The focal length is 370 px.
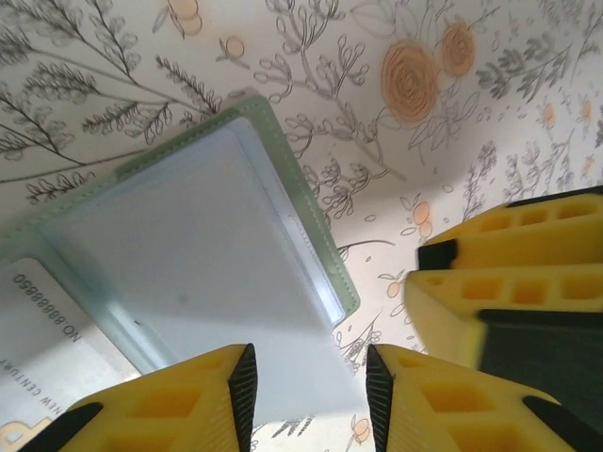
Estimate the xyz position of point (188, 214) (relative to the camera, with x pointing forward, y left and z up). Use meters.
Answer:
(0.122, 0.039, 0.004)

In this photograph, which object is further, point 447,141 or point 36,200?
point 447,141

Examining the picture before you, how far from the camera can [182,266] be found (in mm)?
122

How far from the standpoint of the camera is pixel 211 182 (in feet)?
0.416

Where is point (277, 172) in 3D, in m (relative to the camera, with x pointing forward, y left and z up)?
(0.144, 0.011, 0.021)

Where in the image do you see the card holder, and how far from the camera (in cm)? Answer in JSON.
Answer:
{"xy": [236, 235], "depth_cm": 13.3}

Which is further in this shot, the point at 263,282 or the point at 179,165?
the point at 263,282

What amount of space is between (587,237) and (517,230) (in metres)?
0.018

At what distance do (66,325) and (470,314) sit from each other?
0.373ft

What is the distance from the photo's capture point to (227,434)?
0.218 feet

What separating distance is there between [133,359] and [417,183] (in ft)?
0.488

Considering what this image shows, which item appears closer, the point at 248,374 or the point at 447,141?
the point at 248,374

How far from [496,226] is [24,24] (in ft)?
0.525

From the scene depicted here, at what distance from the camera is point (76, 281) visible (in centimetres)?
10.7

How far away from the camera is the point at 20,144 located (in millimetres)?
101

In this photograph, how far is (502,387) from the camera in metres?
0.066

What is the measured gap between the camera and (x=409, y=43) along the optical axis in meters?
0.173

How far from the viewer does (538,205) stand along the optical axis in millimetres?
128
